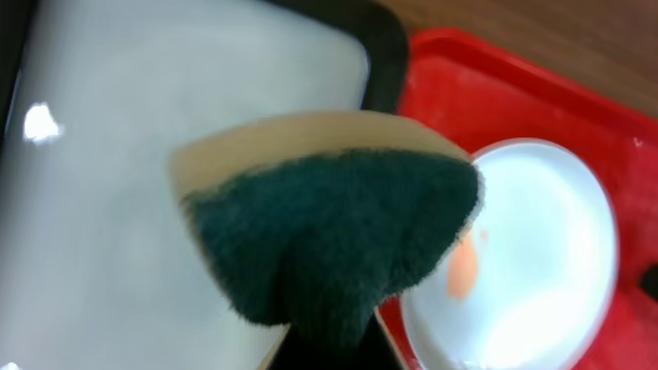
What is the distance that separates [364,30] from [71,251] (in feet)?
0.646

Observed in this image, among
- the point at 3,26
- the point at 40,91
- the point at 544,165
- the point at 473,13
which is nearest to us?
the point at 3,26

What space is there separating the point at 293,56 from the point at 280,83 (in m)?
0.017

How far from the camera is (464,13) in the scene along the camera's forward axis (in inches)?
10.55

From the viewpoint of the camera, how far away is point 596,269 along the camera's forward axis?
31.2 cm

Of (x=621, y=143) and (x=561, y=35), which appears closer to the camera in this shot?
(x=561, y=35)

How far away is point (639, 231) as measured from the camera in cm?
34.1

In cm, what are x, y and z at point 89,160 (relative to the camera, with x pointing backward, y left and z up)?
(-20.8, 12.2, 1.2)

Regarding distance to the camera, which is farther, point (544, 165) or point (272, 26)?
point (544, 165)

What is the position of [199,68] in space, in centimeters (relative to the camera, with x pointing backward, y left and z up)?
(-21.9, 6.9, 6.3)

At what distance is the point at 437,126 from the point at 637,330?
0.921 feet

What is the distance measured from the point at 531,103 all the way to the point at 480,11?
0.075m

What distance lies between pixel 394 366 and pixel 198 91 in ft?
0.630

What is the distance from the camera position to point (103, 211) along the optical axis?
0.697 ft

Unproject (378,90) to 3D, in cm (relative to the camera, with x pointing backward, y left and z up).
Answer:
(-23.2, -2.8, 5.4)

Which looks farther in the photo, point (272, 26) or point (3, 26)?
point (272, 26)

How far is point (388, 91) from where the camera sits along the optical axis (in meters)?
0.223

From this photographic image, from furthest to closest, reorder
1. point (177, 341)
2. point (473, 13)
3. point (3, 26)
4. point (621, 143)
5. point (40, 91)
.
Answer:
point (621, 143) > point (473, 13) > point (177, 341) > point (40, 91) > point (3, 26)

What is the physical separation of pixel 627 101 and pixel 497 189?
0.148 meters

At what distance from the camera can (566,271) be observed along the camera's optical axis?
313 mm

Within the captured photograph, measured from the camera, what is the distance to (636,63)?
32.1 cm

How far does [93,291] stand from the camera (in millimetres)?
215

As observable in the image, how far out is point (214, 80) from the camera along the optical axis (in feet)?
0.728
